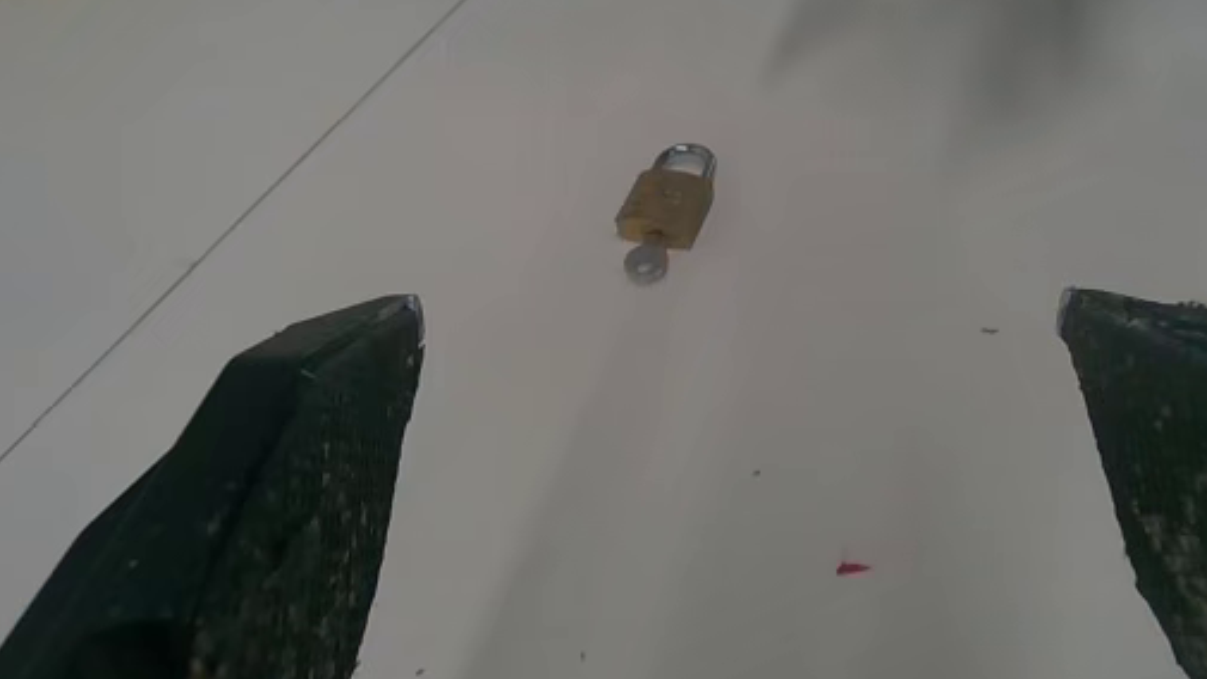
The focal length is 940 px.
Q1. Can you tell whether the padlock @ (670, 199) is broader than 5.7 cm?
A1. no

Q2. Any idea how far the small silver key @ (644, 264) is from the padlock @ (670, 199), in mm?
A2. approximately 22 mm

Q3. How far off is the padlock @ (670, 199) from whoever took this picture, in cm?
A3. approximately 27.6 cm

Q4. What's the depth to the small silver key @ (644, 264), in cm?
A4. approximately 26.8 cm

